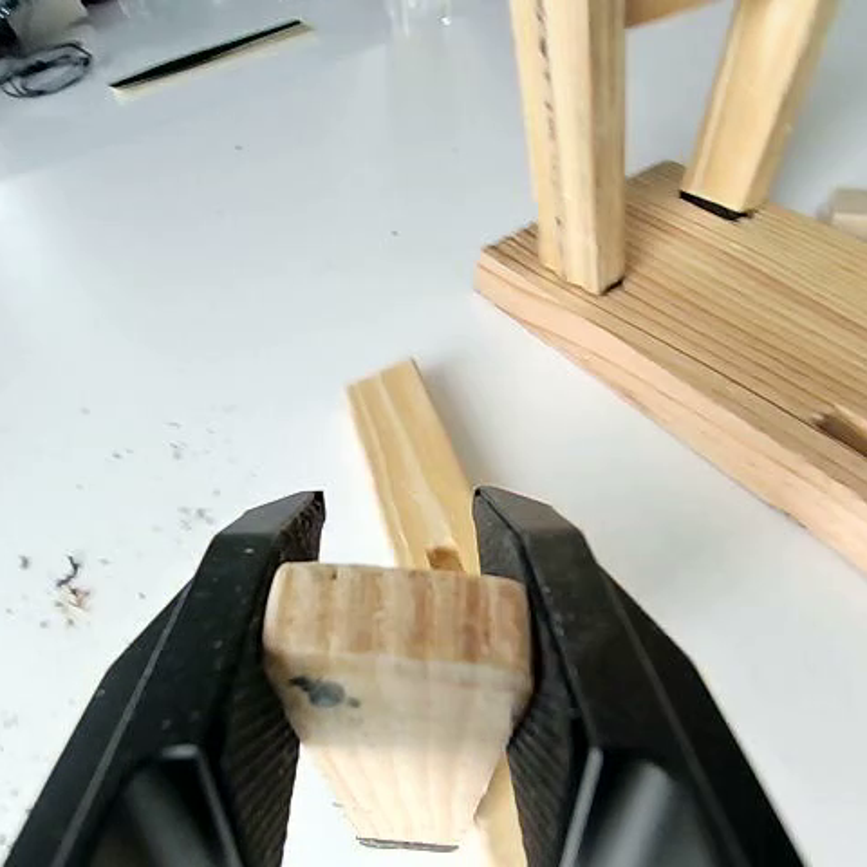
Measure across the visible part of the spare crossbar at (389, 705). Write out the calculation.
Actual span ≈ 3.1 cm
Endpoints: (284, 709), (526, 701)
Span in pixels = √((526 - 284)² + (709 - 701)²) = 242 px
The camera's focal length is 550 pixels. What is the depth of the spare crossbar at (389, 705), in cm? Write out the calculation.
Depth = focal length × actual span / span in pixels = 550 × 3.1 / 242 = 7.0 cm
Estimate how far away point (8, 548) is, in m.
0.228
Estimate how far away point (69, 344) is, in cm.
30.1
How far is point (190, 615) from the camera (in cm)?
6.6
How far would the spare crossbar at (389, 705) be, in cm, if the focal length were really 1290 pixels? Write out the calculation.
Depth = focal length × actual span / span in pixels = 1290 × 3.1 / 242 = 16.5 cm
